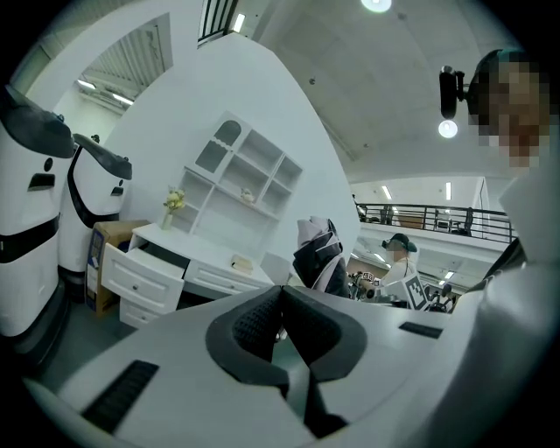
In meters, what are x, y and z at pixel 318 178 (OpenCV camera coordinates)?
(0.595, -0.692, 1.929)

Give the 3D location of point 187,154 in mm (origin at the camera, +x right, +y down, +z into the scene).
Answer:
(-965, -715, 1118)

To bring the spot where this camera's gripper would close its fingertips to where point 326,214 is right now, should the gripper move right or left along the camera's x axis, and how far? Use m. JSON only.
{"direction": "right", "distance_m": 0.753}

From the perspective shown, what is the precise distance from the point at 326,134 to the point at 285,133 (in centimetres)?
87.5

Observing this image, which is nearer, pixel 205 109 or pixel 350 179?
pixel 205 109

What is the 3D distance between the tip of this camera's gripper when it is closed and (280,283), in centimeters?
173.3

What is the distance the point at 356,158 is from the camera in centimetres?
482.8

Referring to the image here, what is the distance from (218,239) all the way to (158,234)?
0.68 m

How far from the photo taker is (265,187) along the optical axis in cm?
129.8

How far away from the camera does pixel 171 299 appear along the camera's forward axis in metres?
0.46

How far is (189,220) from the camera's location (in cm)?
118.5

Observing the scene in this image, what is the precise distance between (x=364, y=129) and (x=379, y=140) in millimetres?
701

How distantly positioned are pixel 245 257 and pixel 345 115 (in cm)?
508.2

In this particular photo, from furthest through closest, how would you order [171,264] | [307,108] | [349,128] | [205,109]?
[349,128], [307,108], [205,109], [171,264]

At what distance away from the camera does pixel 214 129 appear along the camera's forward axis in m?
0.99

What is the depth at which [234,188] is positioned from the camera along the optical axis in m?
1.38

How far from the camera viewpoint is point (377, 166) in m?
4.20

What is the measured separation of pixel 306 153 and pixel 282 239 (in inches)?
50.55

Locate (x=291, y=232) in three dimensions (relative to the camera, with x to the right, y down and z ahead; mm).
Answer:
(158, 130, 1798)

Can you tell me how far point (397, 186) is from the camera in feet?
13.46

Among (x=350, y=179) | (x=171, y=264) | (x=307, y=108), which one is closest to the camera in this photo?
(x=171, y=264)

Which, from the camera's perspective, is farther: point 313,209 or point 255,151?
point 313,209

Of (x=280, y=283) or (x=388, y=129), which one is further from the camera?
(x=388, y=129)

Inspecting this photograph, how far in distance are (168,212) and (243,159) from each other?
80.6 cm

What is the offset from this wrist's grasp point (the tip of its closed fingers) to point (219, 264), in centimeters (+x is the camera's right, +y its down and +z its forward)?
(-44.0, 24.4, 75.1)

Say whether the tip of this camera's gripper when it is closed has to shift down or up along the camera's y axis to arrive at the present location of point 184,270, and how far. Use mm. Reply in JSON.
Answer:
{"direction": "down", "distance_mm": 267}

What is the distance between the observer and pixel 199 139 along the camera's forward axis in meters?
1.14
